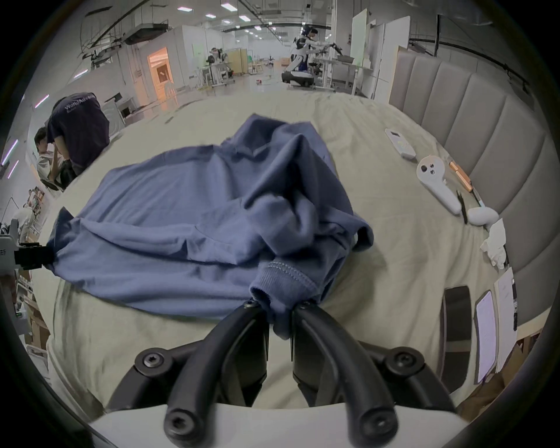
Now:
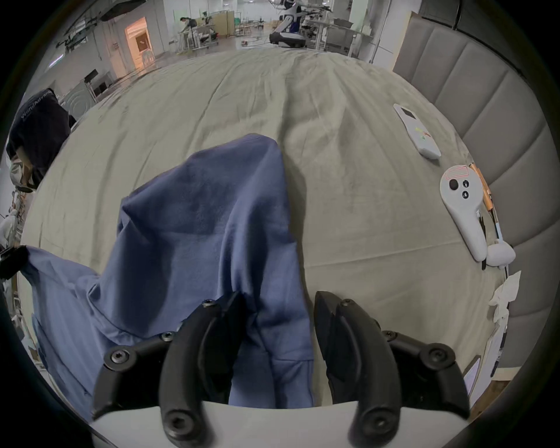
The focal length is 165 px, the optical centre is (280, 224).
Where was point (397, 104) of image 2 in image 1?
[387, 129]
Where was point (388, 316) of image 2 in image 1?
[391, 223]
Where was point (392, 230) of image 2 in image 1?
[383, 187]
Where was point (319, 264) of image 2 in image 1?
[348, 196]
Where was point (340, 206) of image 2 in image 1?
[354, 176]
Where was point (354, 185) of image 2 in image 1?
[360, 169]
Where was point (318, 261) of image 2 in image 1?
[348, 195]
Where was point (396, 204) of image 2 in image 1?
[384, 178]
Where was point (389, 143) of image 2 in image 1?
[379, 152]
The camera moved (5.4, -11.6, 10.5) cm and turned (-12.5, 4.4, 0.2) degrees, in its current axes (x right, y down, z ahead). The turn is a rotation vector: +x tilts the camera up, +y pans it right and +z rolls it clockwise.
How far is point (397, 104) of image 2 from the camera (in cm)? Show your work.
Match in image 1: (387, 129)
Lens distortion: too large to triangulate
Depth ≈ 21.7 cm
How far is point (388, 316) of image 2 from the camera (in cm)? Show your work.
Match in image 1: (391, 223)
Lens distortion: too large to triangulate
Depth ≈ 9.7 cm
